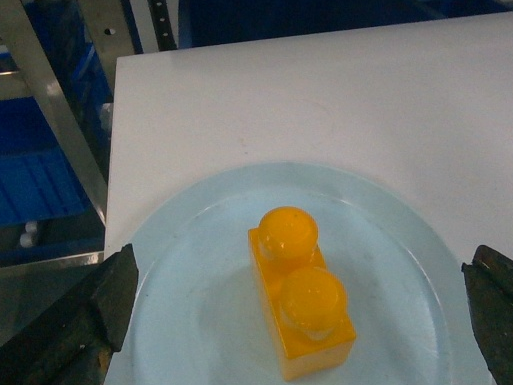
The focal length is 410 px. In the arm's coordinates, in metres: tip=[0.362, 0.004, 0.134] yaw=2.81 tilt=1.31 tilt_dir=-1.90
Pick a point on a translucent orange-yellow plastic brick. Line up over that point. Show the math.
Translucent orange-yellow plastic brick: pixel (301, 292)
Going straight down, the gripper lands at: (291, 374)
Gap right in the image ≈ 0.004 m
Gap up in the image ≈ 0.022 m
Image right, in the arm's axes = (cos(yaw), sin(yaw)) = (cos(2.81), sin(2.81)) = (-0.946, 0.326)
Image up, in the arm's axes = (-sin(yaw), cos(yaw)) = (-0.326, -0.946)
Move = gap right × image right + gap up × image up = 0.004 × (-0.946, 0.326) + 0.022 × (-0.326, -0.946) = (-0.011, -0.020) m
New position = tip + move = (0.362, 0.004) + (-0.011, -0.020) = (0.351, -0.016) m
Length of the move = √((-0.011)² + (-0.020)²) = 0.023 m
Lined up before the move (within 0.02 m)? 0.023 ≥ 0.02, so no
